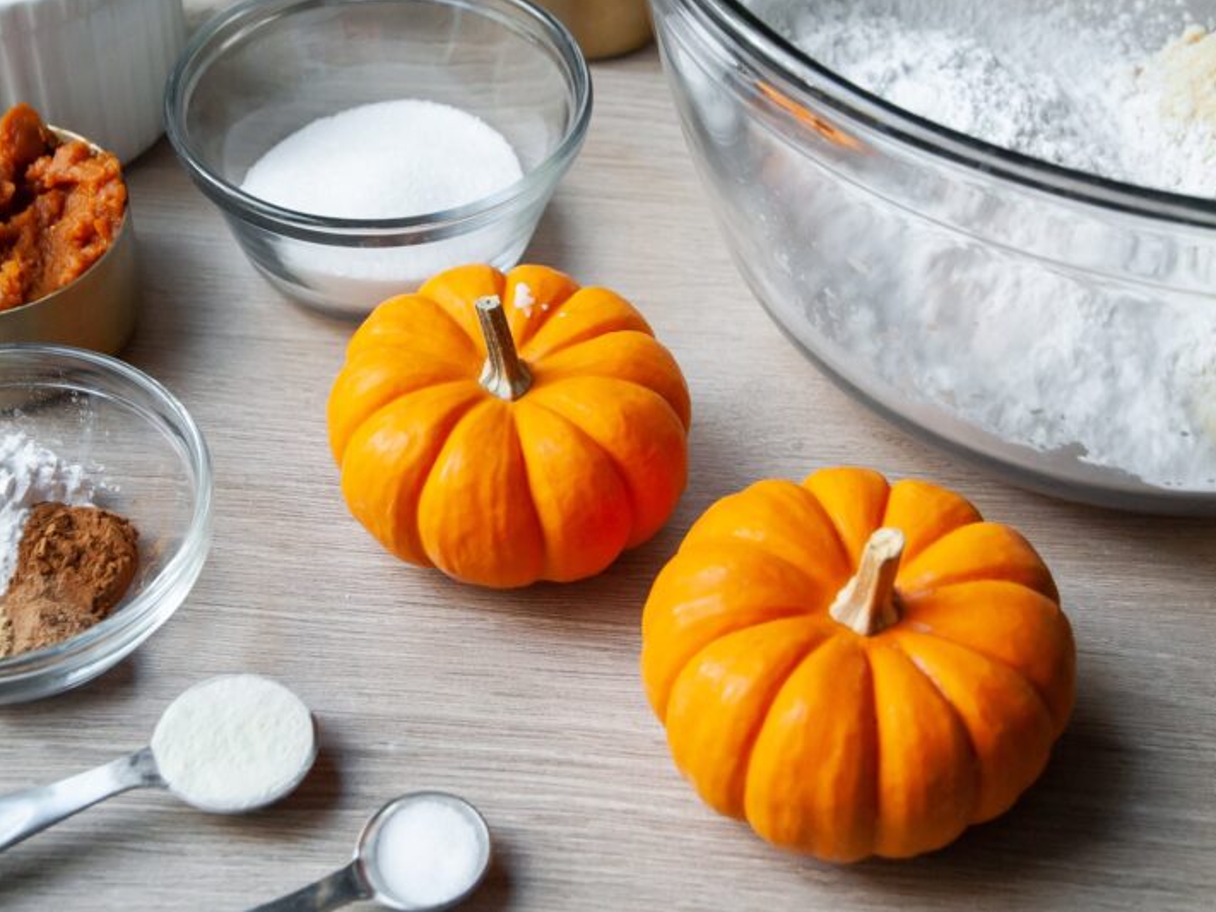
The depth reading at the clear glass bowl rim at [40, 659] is 18.1 inches.
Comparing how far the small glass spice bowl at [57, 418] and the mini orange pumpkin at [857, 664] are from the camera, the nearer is the mini orange pumpkin.
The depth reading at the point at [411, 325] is 19.7 inches.
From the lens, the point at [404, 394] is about 19.3 inches away.
